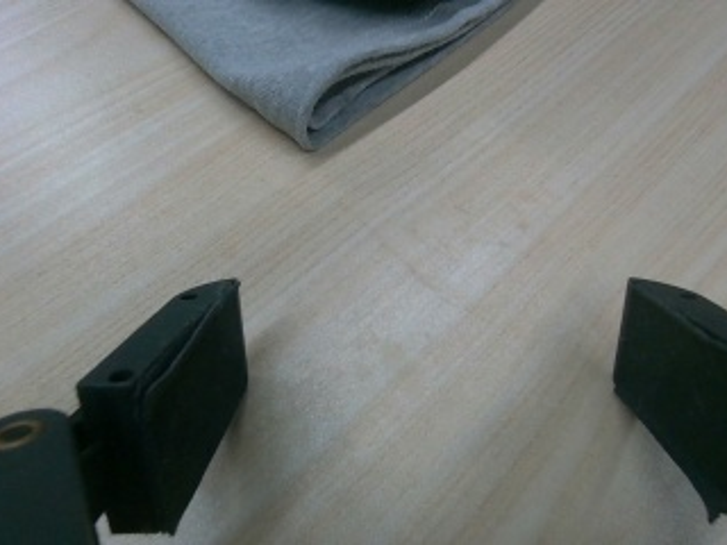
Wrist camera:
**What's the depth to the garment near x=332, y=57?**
About 14 cm.

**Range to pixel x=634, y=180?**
I'd estimate 13 cm.

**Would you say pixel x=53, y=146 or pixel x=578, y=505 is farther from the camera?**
Pixel x=53, y=146 is deeper.

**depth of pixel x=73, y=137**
Estimated at 14 cm.

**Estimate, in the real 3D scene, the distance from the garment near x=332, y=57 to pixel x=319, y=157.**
3 cm or so.

